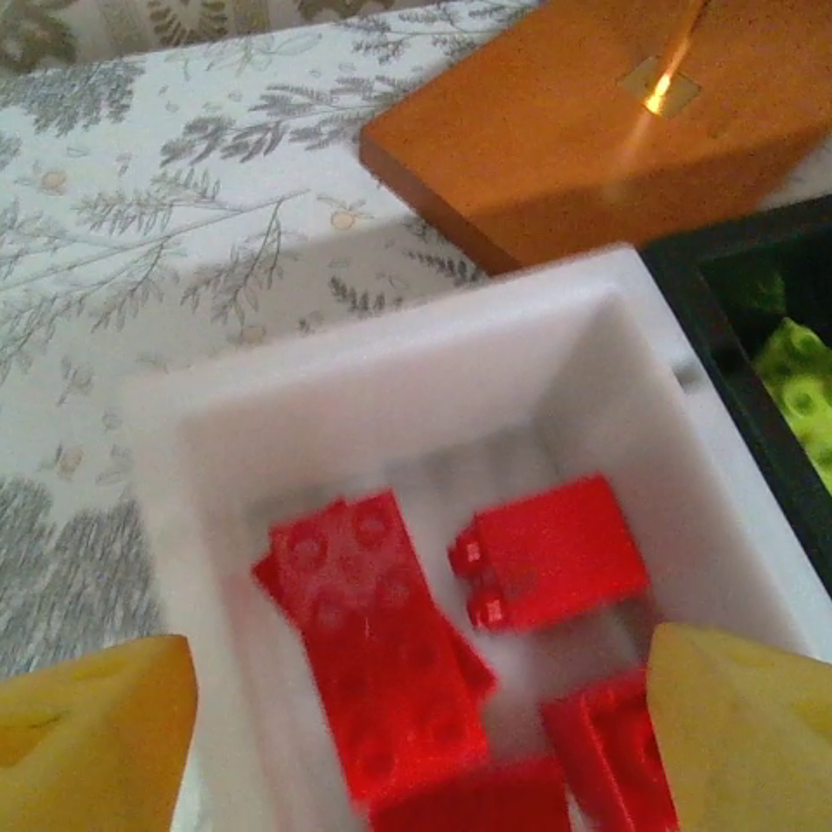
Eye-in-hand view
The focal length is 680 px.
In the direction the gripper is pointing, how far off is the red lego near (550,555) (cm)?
7.1 cm.

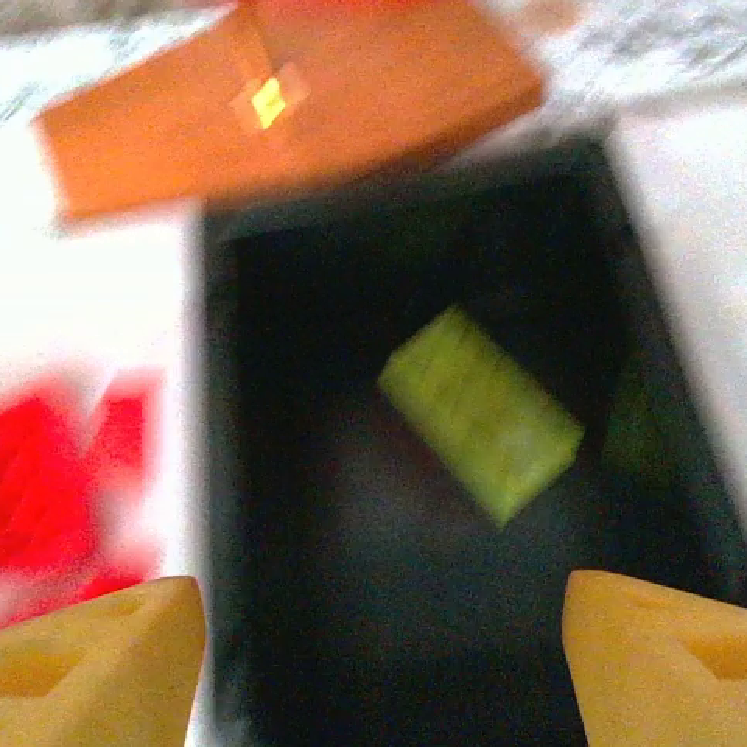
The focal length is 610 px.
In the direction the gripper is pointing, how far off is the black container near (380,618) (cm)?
7.7 cm.

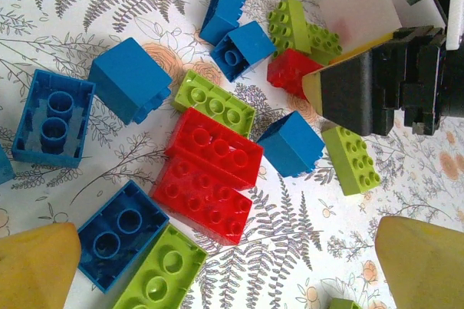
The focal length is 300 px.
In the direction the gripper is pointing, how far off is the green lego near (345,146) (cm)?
17.2 cm.

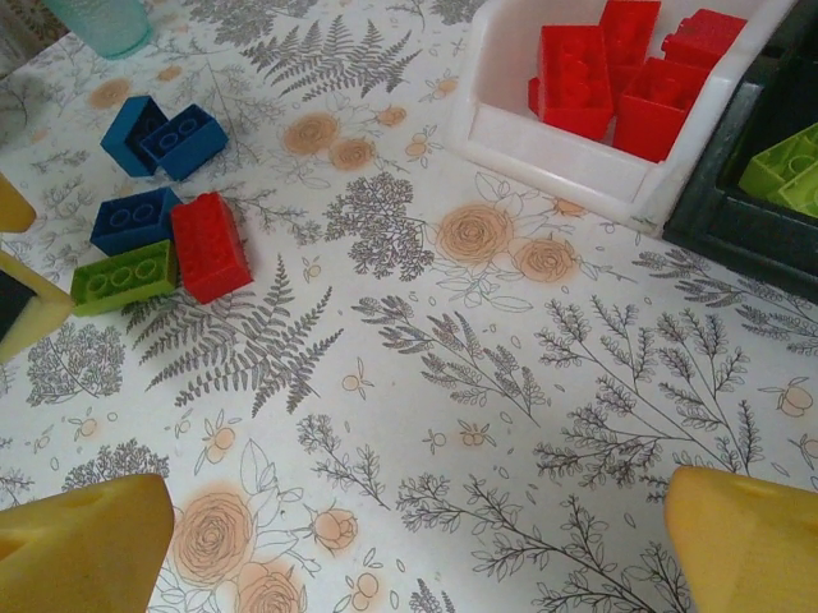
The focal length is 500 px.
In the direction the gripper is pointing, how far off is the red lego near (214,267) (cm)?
18.7 cm.

